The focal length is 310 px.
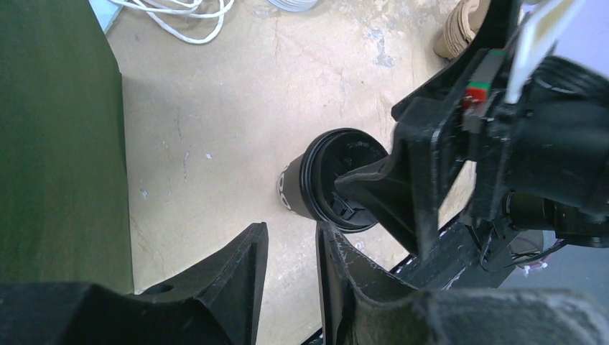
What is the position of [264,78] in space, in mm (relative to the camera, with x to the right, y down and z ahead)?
(-51, -111, 356)

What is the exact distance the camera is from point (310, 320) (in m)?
0.352

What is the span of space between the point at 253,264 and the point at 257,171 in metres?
0.238

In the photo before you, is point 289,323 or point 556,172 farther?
point 289,323

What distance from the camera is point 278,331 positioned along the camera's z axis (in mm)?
336

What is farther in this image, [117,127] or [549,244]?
[549,244]

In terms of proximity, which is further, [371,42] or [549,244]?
[549,244]

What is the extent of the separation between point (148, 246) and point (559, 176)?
0.316 metres

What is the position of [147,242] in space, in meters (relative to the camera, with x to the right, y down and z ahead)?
(-0.155, 0.064, 0.295)

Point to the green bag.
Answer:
(57,136)

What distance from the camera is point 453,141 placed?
126 mm

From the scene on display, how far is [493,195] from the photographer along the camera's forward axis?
0.148 meters

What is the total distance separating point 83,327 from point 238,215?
0.303 meters

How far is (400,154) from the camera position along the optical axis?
13.0 cm

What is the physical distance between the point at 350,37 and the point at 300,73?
0.095m

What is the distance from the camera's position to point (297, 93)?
371 mm

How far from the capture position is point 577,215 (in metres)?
0.378

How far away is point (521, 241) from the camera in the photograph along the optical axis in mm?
483
